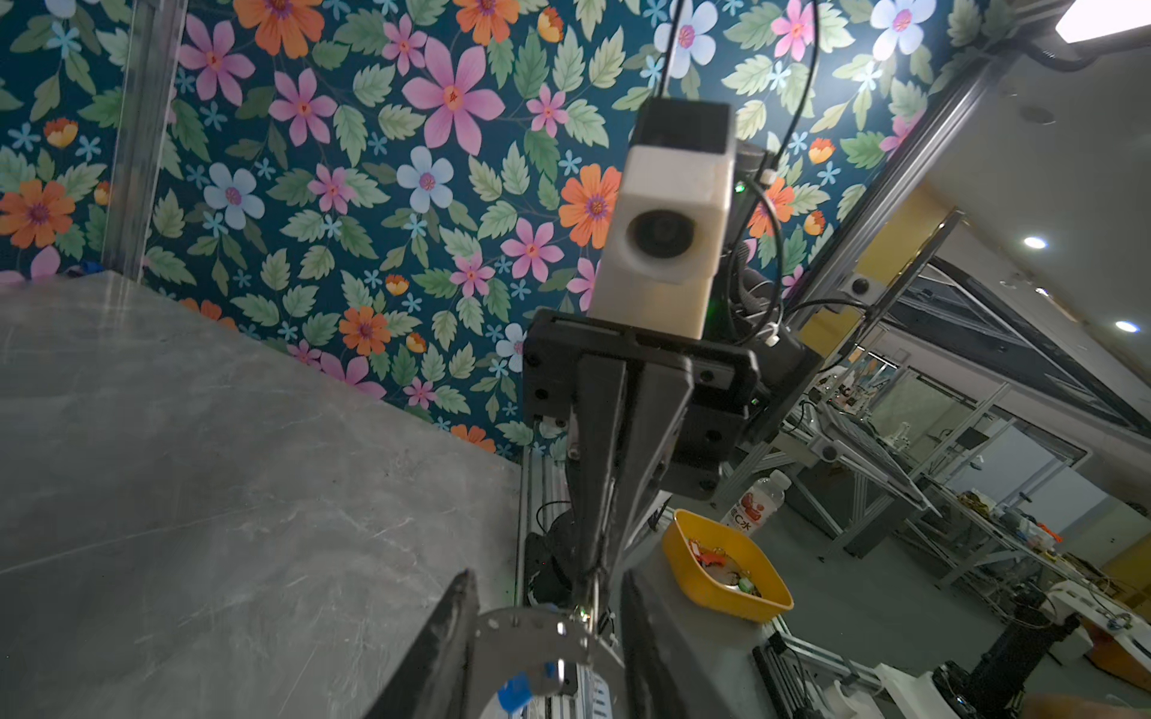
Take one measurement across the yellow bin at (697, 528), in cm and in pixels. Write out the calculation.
Physical size ≈ 26.0 cm
Edge pixels: (662, 545), (791, 596)
Apparent size = √((791 − 662)² + (596 − 545)²) = 139 px
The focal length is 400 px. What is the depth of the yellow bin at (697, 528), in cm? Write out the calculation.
Depth = focal length × physical size / apparent size = 400 × 26.0 / 139 = 74.8 cm
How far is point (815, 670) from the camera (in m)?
0.717
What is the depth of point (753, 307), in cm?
27.2
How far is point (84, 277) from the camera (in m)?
0.567
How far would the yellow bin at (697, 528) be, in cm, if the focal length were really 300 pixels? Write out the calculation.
Depth = focal length × physical size / apparent size = 300 × 26.0 / 139 = 56.1 cm
